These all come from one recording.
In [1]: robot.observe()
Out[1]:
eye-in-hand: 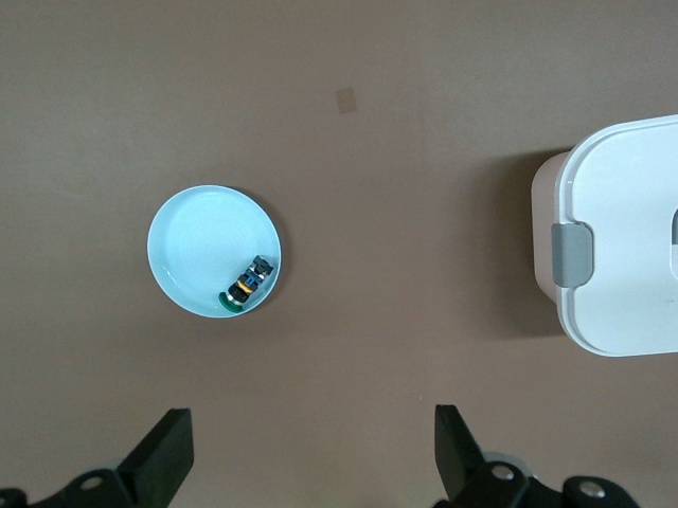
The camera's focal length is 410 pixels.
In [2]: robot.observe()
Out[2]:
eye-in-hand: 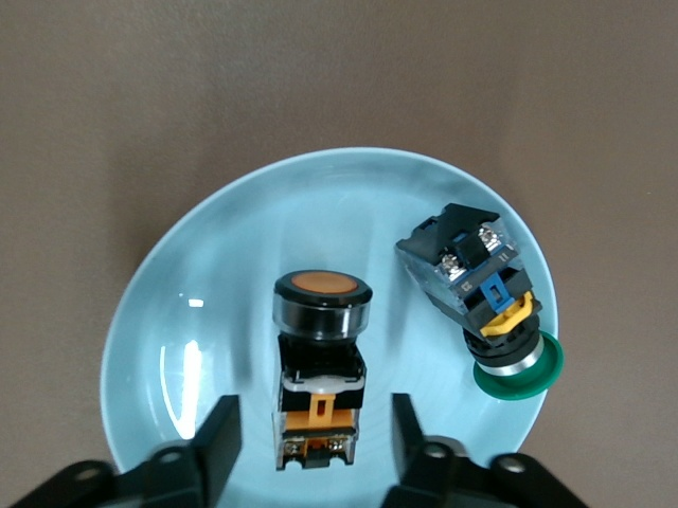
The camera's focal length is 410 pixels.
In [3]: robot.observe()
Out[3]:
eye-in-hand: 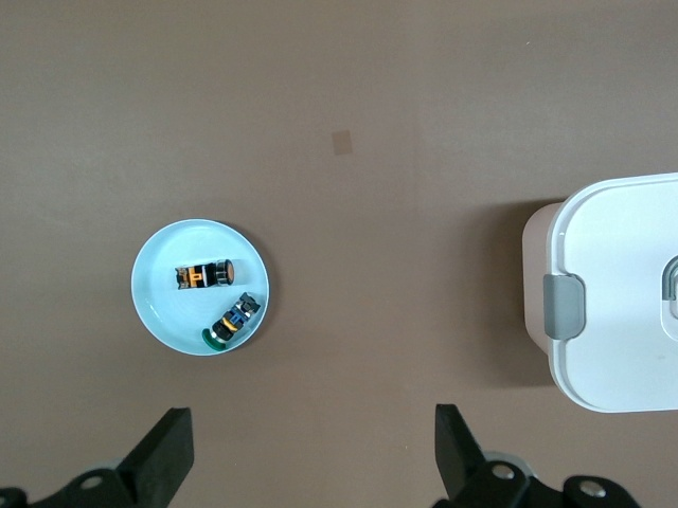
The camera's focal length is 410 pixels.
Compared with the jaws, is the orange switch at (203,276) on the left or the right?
Left
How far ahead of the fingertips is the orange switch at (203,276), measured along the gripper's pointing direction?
0.358 m
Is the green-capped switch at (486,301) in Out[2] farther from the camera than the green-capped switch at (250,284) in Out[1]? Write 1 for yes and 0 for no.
0
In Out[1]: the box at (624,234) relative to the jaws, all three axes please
Right by 0.279 m / up by 0.065 m / forward by 0.232 m
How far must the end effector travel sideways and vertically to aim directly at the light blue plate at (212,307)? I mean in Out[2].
Left by 0.040 m / up by 0.044 m
